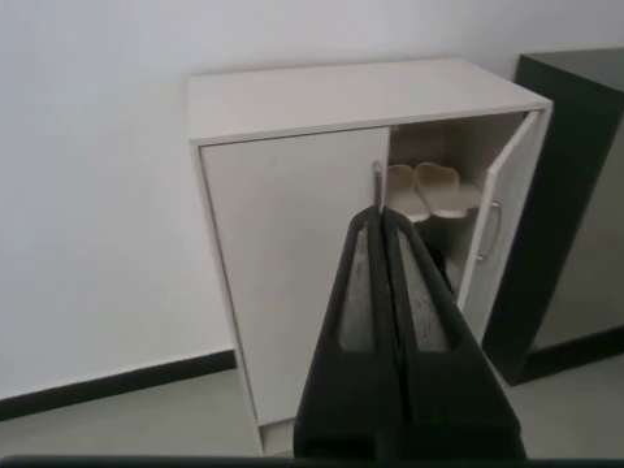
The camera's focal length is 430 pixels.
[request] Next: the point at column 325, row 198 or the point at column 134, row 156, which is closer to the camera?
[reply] The point at column 325, row 198.
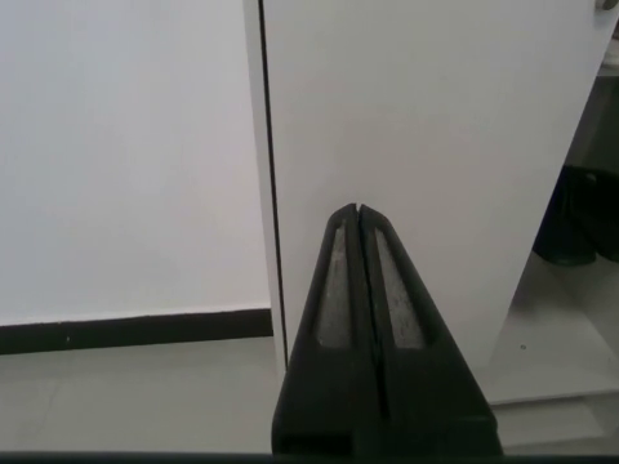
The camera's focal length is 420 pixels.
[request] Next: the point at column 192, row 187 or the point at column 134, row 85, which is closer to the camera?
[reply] The point at column 134, row 85.
